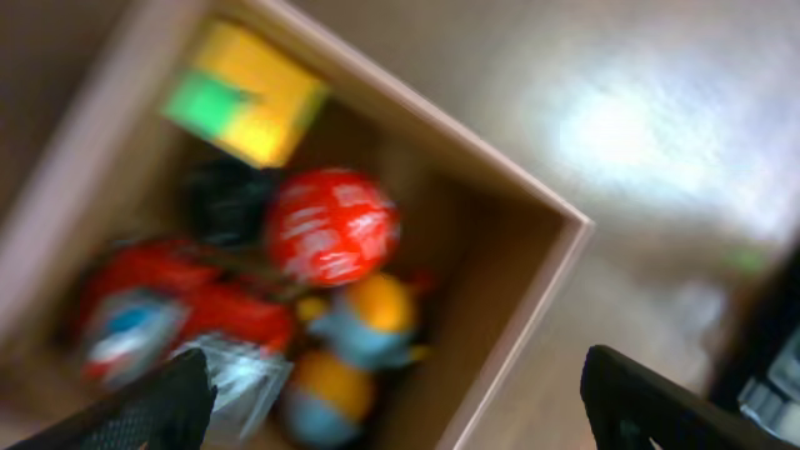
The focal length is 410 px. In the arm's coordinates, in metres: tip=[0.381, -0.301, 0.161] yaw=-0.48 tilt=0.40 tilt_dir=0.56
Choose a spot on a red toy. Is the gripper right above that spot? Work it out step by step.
Red toy: at (331, 230)
Going straight down, the gripper lands at: (354, 271)
Gap right in the picture ~ -0.010 m
Gap up in the picture ~ 0.021 m
Picture right, in the arm's axes = (cos(yaw), sin(yaw)) = (cos(-0.48), sin(-0.48)) = (0.887, -0.462)
Picture up, in the arm's axes = (-sin(yaw), cos(yaw)) = (0.462, 0.887)
Move = gap right * picture right + gap up * picture up = -0.010 * (0.887, -0.462) + 0.021 * (0.462, 0.887) = (0.001, 0.023) m
Target = tip + move = (0.381, -0.301) + (0.001, 0.023) = (0.382, -0.278) m
Distance to move = sqrt(0.001**2 + 0.023**2) = 0.023 m
Lined up (within 0.02 m)? 0.023 >= 0.02, so no
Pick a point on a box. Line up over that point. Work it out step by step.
Box: at (495, 233)
Going straight down, the gripper lands at: (354, 271)
Gap right in the picture ~ 0.091 m
Gap up in the picture ~ 0.012 m
Picture right, in the arm's axes = (cos(yaw), sin(yaw)) = (cos(-0.48), sin(-0.48)) = (0.887, -0.462)
Picture up, in the arm's axes = (-sin(yaw), cos(yaw)) = (0.462, 0.887)
Move = gap right * picture right + gap up * picture up = 0.091 * (0.887, -0.462) + 0.012 * (0.462, 0.887) = (0.086, -0.031) m
Target = tip + move = (0.381, -0.301) + (0.086, -0.031) = (0.467, -0.332) m
Distance to move = sqrt(0.086**2 + (-0.031)**2) = 0.091 m
Lined up already (within 0.02 m)? 0.091 >= 0.02, so no
